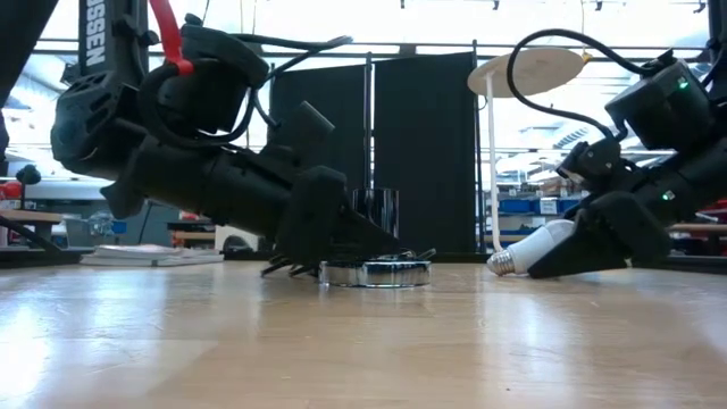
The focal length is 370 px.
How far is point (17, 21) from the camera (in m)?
0.355
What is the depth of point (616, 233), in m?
0.294
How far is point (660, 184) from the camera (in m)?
0.336
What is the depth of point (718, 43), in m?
0.375
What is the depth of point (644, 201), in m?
0.338
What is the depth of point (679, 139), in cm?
33.4
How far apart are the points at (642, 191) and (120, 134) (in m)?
0.447
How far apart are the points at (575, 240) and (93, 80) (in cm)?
42.2
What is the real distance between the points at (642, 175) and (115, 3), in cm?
48.2
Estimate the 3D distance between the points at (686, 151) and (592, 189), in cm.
8.1
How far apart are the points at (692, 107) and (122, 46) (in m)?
0.482
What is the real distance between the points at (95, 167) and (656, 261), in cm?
42.6
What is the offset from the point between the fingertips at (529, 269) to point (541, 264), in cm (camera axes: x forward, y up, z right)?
-4.2, 1.3, -0.8
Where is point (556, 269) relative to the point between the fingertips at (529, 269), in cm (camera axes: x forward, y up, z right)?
-4.9, 0.9, 0.3
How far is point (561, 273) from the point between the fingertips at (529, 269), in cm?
5.2
